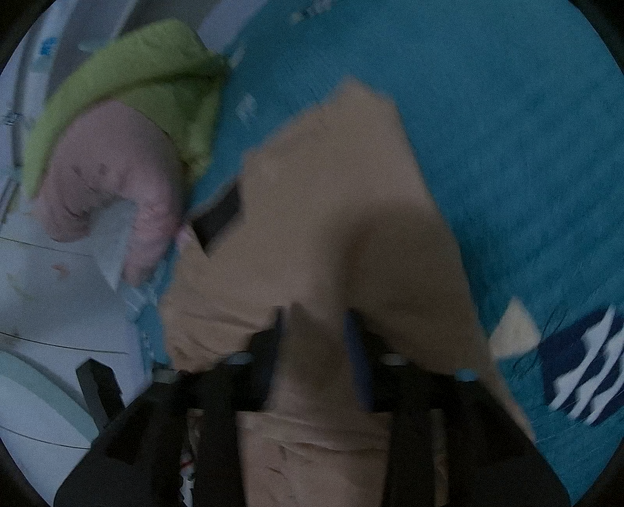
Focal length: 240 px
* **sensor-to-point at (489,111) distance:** 92 mm
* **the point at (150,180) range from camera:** 354 mm
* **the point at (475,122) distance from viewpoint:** 99 mm
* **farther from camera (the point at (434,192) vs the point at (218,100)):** The point at (218,100)
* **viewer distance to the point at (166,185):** 369 mm
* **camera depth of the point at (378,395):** 63 mm
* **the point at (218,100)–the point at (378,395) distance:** 564 mm
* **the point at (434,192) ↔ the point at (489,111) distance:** 65 mm
